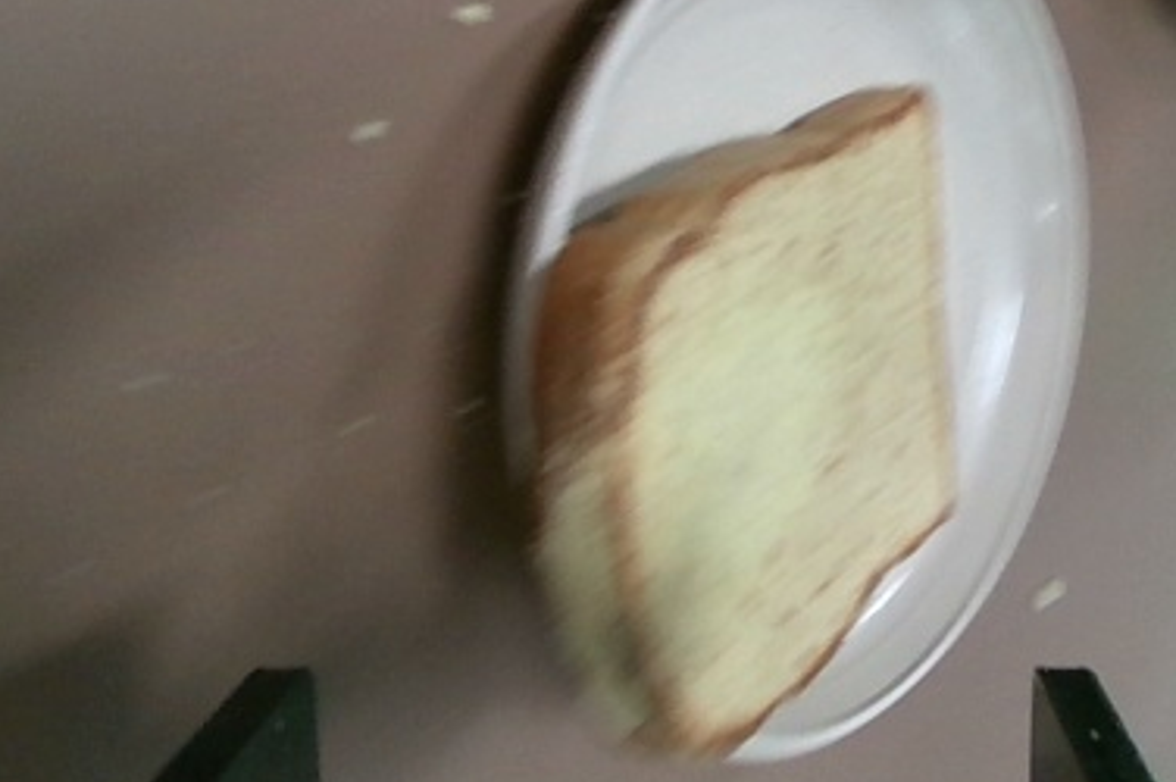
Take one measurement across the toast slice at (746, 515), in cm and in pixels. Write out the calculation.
Physical size: about 11.5 cm
Endpoints: (728, 144), (757, 728)
Size in pixels = sqrt((757 - 728)^2 + (728 - 144)^2) = 585 px
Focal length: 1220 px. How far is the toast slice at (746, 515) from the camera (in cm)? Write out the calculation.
Distance from the camera = focal length * physical size / size in pixels = 1220 * 11.5 / 585 = 24.0 cm
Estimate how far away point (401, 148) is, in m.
0.213
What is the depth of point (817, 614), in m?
0.256
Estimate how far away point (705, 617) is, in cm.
21.7
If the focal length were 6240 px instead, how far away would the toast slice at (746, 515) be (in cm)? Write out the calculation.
Distance from the camera = focal length * physical size / size in pixels = 6240 * 11.5 / 585 = 122.7 cm
